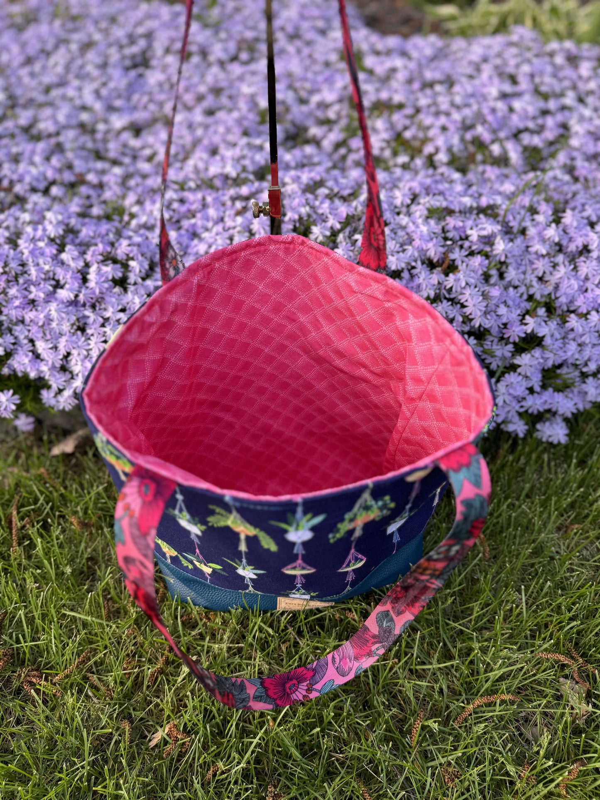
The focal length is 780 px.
Query: Length of the fabric label tag @ x=298, y=604? Roughly is fine. Tell me briefly.
Result: The longest measurement of the fabric label tag @ x=298, y=604 is around 5 cm.
Query: Estimate depth: the teal fabric panel @ x=270, y=601. Roughly is fine. Tell me briefly.
Result: The camera sees the teal fabric panel @ x=270, y=601 at a depth of 67 cm.
